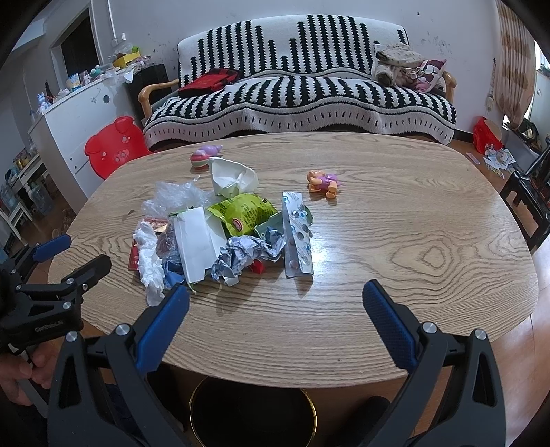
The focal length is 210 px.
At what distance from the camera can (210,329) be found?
22.1 cm

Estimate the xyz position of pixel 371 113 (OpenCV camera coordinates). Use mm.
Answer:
(409, -471, 747)

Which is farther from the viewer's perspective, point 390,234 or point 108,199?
point 108,199

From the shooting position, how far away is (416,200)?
315mm

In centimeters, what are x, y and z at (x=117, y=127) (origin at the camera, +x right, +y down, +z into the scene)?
(-82.7, -50.4, 79.5)

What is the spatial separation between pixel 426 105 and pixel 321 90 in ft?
1.678

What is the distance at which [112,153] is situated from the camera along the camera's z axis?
806 mm

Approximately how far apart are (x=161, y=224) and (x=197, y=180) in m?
0.173

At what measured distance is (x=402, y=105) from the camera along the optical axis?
705 millimetres

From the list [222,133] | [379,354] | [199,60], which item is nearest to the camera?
[379,354]

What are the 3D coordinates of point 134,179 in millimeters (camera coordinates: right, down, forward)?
(-402, -127, 499)

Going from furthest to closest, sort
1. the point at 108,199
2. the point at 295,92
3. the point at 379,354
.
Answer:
the point at 295,92 > the point at 108,199 > the point at 379,354

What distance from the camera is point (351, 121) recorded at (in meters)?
0.802

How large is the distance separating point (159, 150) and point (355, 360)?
1.200 m

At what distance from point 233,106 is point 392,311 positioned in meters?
0.960

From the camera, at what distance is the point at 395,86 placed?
0.750 m

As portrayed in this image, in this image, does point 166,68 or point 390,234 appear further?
point 166,68

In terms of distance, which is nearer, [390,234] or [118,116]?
[390,234]

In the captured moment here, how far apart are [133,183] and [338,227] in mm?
528

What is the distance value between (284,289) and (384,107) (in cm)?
88.7

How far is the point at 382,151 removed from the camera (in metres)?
0.431

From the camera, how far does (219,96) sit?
0.857 metres

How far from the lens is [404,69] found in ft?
2.322
